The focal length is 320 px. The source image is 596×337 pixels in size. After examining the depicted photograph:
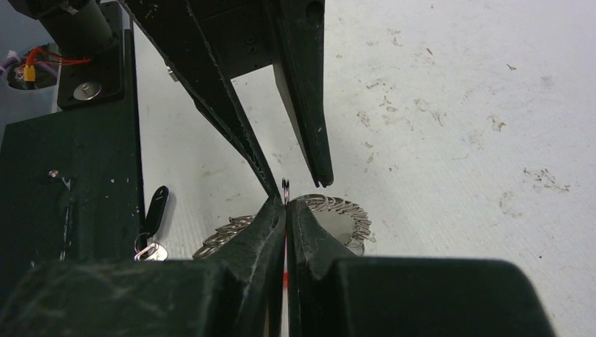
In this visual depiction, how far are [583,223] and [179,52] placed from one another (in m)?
0.329

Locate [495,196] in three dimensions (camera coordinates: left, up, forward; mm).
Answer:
(-173, -25, 282)

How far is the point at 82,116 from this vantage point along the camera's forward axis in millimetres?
341

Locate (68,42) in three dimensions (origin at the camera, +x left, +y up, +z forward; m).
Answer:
(0.264, 0.145, 0.359)

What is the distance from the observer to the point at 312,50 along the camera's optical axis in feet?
0.425

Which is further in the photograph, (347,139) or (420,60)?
(420,60)

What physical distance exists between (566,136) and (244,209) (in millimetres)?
321

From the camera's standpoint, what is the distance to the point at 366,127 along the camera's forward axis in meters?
0.326

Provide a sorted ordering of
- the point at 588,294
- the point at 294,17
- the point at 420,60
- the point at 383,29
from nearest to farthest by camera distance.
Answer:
the point at 294,17
the point at 588,294
the point at 420,60
the point at 383,29

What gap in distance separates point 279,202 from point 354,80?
0.868ft

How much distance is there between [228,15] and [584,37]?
1.579 ft

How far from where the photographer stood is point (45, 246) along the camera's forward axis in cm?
26.2

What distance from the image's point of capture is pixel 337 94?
1.160 ft

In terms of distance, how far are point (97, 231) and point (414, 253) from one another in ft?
0.870

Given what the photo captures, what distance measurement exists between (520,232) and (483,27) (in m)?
0.284

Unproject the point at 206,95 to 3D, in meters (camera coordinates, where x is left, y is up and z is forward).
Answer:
(0.036, 0.029, 0.127)

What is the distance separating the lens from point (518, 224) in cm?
26.7

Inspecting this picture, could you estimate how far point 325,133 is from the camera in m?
0.146

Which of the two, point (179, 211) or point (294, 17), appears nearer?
point (294, 17)

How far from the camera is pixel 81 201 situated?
285mm

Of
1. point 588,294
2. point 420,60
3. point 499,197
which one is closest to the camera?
point 588,294

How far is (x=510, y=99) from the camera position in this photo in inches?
13.55
